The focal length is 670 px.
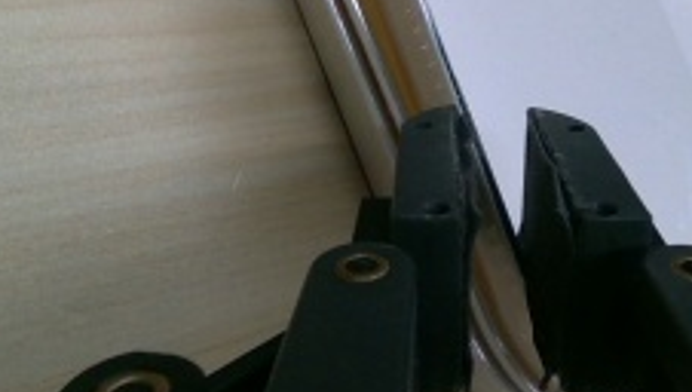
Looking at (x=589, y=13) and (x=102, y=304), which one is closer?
(x=102, y=304)

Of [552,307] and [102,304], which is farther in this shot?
[102,304]

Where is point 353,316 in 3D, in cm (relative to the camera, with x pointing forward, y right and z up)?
(6.3, 0.1, -1.1)

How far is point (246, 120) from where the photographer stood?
13.1 cm

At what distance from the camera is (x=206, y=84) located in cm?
13.0

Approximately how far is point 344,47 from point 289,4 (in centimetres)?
3.6

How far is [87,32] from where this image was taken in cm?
12.1

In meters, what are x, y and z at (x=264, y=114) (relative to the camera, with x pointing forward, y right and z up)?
(0.134, -0.016, 0.016)

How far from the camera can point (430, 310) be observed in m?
0.074

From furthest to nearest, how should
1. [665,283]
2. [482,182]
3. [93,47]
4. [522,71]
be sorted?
[522,71] → [93,47] → [482,182] → [665,283]

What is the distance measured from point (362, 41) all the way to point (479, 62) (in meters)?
0.050

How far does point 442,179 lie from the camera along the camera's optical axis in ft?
0.264

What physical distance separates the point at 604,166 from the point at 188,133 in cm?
7.5

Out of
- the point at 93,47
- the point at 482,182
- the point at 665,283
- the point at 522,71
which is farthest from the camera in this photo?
the point at 522,71

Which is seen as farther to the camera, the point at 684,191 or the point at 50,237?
the point at 684,191

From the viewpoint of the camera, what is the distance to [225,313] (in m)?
0.116

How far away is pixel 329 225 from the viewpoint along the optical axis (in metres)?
0.132

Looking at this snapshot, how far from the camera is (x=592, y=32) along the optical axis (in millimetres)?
174

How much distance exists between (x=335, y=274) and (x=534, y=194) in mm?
34

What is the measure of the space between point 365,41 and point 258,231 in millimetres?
40

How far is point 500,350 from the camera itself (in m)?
0.094

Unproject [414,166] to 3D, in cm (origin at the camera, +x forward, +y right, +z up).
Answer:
(8.3, 0.9, 0.4)

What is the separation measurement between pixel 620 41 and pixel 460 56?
60 millimetres
